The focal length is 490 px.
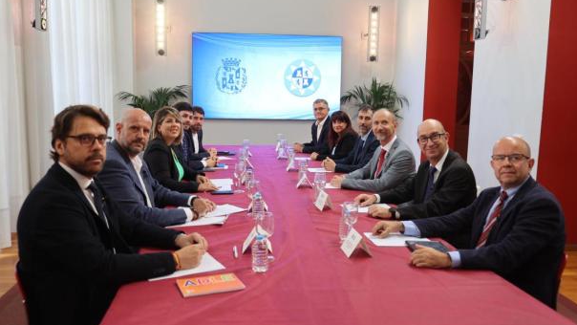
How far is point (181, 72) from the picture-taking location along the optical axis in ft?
28.2

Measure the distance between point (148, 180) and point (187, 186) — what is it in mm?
552

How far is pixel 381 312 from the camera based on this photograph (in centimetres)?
155

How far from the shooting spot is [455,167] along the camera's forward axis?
3006 millimetres

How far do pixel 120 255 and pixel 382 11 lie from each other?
812 centimetres

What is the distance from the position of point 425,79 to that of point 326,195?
5.17 metres

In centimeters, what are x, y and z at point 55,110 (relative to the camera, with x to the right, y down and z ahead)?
(-255, -57, 540)

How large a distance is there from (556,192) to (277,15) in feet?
18.6

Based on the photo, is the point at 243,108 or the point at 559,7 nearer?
the point at 559,7

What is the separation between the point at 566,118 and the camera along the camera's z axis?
4505 mm

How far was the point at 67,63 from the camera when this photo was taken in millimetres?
5912

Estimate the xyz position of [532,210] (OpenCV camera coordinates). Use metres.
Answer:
(1.02, 0.20, 2.06)

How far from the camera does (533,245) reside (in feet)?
6.62

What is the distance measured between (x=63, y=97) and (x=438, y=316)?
5336 mm

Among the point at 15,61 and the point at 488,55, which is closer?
the point at 15,61

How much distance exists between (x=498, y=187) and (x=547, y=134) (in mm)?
2483

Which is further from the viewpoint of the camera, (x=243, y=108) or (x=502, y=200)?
(x=243, y=108)

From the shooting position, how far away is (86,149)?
73.1 inches

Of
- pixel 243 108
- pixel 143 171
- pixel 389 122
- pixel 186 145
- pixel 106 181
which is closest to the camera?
pixel 106 181

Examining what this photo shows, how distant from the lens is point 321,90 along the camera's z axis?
8.89 meters

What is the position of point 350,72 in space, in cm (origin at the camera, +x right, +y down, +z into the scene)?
(113, -165, 902)

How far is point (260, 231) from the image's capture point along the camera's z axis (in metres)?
2.10

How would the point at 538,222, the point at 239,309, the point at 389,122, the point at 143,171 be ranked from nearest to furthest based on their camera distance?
the point at 239,309 < the point at 538,222 < the point at 143,171 < the point at 389,122
